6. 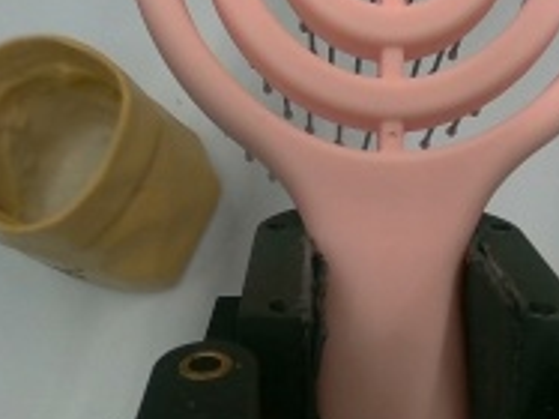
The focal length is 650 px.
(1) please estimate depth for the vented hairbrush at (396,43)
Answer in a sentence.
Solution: The scene depth at the vented hairbrush at (396,43) is 77 millimeters.
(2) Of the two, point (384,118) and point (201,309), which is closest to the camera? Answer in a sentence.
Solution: Of point (384,118) and point (201,309), the one in front from the camera's view is point (384,118).
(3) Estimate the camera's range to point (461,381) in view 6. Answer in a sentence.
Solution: The estimated depth of point (461,381) in view 6 from the camera is 75 millimeters.
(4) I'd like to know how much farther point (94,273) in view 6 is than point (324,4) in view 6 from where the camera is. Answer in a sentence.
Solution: Relative to the camera, point (94,273) in view 6 is deeper than point (324,4) in view 6 by 154 millimeters.
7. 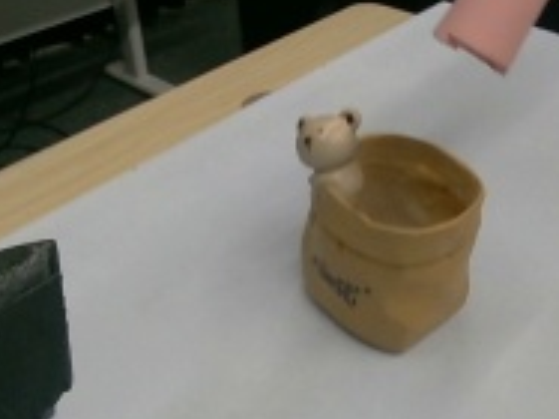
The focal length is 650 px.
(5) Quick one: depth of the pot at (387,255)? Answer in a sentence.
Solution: The pot at (387,255) has a depth from the camera of 270 millimeters.
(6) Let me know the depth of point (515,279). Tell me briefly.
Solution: The z-distance from the camera to point (515,279) is 345 millimeters.
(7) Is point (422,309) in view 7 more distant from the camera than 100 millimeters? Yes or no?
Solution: Yes.
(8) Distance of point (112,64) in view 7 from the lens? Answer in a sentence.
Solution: The estimated depth of point (112,64) in view 7 from the camera is 2124 millimeters.
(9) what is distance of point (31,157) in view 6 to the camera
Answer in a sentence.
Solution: The camera sees point (31,157) in view 6 at a depth of 258 millimeters.
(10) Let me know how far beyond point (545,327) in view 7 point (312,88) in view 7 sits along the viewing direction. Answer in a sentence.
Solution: The camera's distance to point (312,88) in view 7 is greater than its distance to point (545,327) in view 7 by 207 millimeters.
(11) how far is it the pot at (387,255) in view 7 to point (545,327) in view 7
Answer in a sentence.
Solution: Between the pot at (387,255) in view 7 and point (545,327) in view 7, the distance is 109 millimeters.
